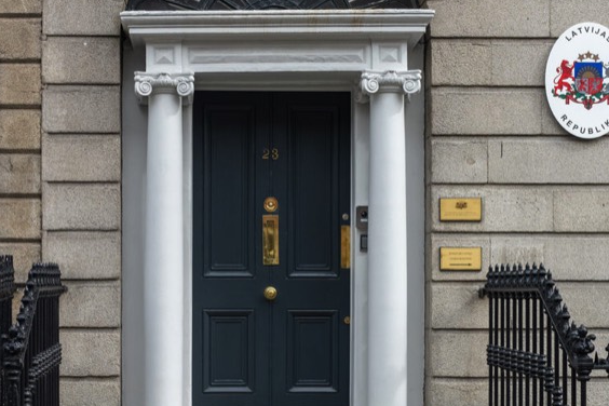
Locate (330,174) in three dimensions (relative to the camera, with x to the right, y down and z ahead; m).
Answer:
(0.21, -0.22, 8.19)

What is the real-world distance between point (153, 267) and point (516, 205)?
2.76 m

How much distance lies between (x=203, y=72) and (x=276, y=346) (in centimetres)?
219

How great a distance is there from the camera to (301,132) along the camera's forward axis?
8.21 m

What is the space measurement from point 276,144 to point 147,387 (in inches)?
83.4

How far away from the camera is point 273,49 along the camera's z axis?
773cm

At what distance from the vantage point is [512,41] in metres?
7.97

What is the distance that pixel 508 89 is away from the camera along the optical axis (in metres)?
7.96

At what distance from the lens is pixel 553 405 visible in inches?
247

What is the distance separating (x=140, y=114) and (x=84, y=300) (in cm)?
147

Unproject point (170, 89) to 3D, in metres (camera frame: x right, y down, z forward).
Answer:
(-0.98, -0.83, 7.63)

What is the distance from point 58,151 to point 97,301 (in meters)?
1.16

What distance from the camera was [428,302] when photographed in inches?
311

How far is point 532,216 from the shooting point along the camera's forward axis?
7.92 m

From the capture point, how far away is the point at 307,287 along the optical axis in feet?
26.7

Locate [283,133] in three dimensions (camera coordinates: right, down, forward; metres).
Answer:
(-0.17, -0.54, 8.19)

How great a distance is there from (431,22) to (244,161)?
1.78 meters

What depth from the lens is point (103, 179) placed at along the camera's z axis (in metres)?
7.79
